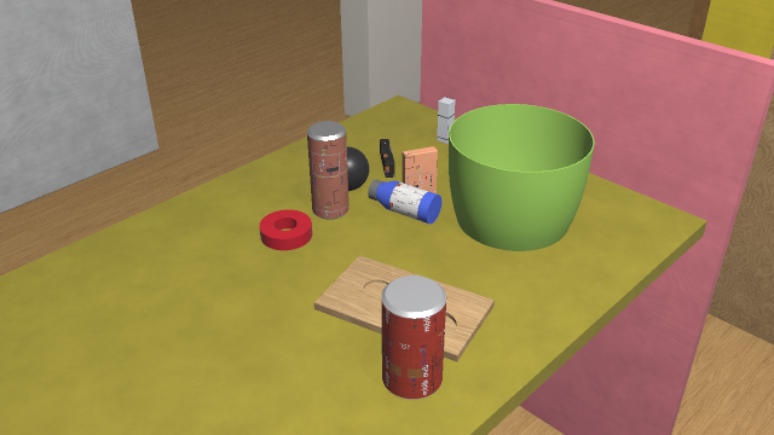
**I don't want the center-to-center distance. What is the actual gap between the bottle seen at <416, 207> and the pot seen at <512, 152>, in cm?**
1.5

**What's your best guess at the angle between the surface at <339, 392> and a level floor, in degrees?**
0

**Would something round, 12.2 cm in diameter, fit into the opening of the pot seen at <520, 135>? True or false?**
True.

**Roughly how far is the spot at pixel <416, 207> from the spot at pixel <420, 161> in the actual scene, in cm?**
7.9

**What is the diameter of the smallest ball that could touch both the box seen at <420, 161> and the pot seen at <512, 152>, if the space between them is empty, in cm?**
2.9

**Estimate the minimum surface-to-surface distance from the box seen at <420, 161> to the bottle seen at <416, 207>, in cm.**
0.5

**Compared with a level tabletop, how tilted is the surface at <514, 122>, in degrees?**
88

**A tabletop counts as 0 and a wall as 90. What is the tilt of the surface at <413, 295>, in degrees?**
0

